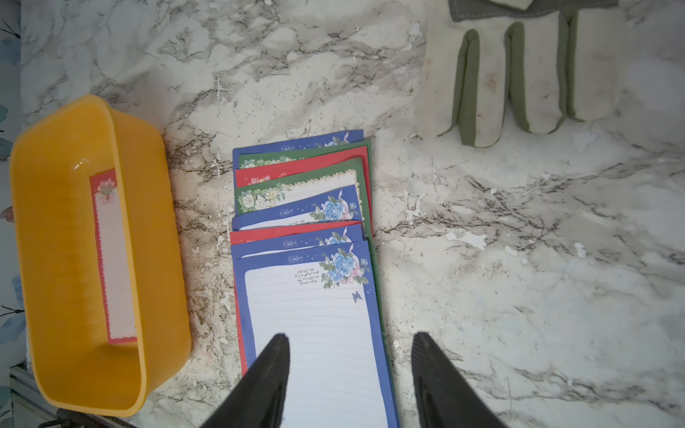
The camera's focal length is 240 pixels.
Query: Find the distance between the surface at [205, 387] and the camera.
Result: around 32.7 cm
Query: Find the distance between the surface at [299, 263] and the camera.
Result: around 27.1 cm
Query: Find the distance between the surface at [469, 395] and the camera.
Result: around 6.5 cm
Query: Find the distance between the surface at [389, 269] and the camera.
Result: around 24.0 cm
Query: Find the distance between the surface at [445, 375] and the camera.
Result: around 7.1 cm
Query: Find the distance between the surface at [456, 202] and the camera.
Result: around 21.9 cm
Query: Depth reading at the surface at [562, 333]?
Result: around 19.6 cm
